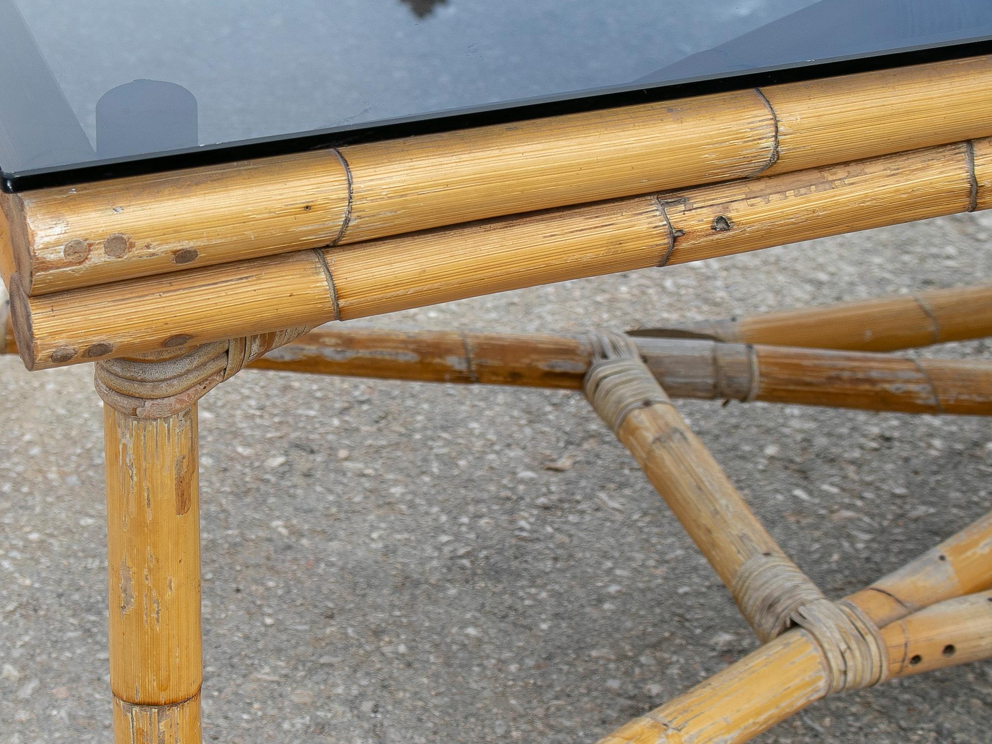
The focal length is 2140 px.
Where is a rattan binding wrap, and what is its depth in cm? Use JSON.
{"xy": [179, 372], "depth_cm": 117.5}
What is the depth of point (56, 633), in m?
1.79
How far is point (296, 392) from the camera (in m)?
2.15
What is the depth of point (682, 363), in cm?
180.3
